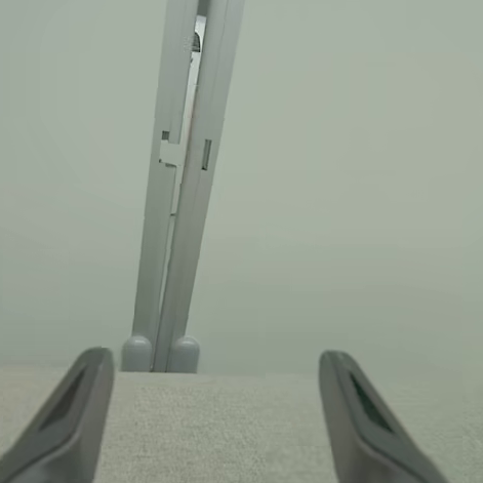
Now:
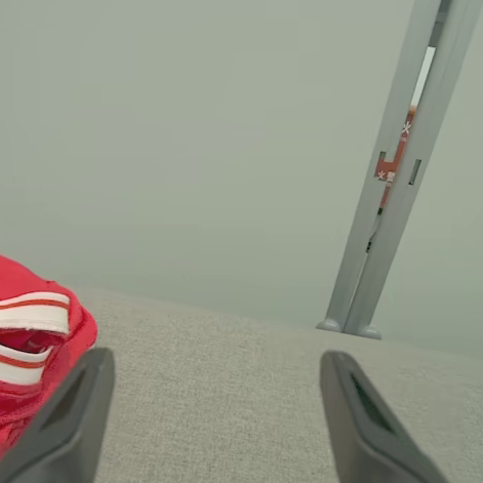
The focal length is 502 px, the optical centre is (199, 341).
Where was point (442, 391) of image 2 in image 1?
[245, 454]
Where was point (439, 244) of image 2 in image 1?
[245, 237]
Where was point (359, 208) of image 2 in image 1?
[149, 202]
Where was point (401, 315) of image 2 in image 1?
[217, 320]
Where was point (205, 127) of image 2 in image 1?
out of view
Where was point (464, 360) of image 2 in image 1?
[274, 391]
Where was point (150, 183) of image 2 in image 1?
out of view
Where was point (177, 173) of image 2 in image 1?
out of view
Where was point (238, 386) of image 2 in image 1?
out of view
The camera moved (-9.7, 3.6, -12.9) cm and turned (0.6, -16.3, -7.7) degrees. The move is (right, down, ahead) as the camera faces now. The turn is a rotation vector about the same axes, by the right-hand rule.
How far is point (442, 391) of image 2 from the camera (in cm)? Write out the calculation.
Match in image 1: (245, 454)
Lens distortion: small
Corrected for the turn = (245, 454) rotated by (-0.6, 16.3, 7.7) degrees = (379, 483)
Disparity in y = 483 - 391 = 92 px
Pixels from centre = 483 - 341 = 142 px
Depth = (focal length · move down - pixels from centre · move ahead) / disparity = (502 · 3.6 - 142 · (-12.9)) / 92 = (1807.2 - (-1831.8)) / 92 = 3639 / 92 = 39.6 cm
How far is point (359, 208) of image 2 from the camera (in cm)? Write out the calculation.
Match in image 1: (149, 202)
Lens distortion: small
Corrected for the turn = (149, 202) rotated by (-0.6, 16.3, 7.7) degrees = (312, 209)
Disparity in x = 312 - 359 = -47 px
Pixels from centre = 312 - 199 = 113 px
Depth = (focal length · move right - pixels from centre · move ahead) / disparity = (502 · (-9.7) - 113 · (-12.9)) / (-47) = (-4869.4 - (-1457.7)) / (-47) = -3411.7 / (-47) = 72.6 cm
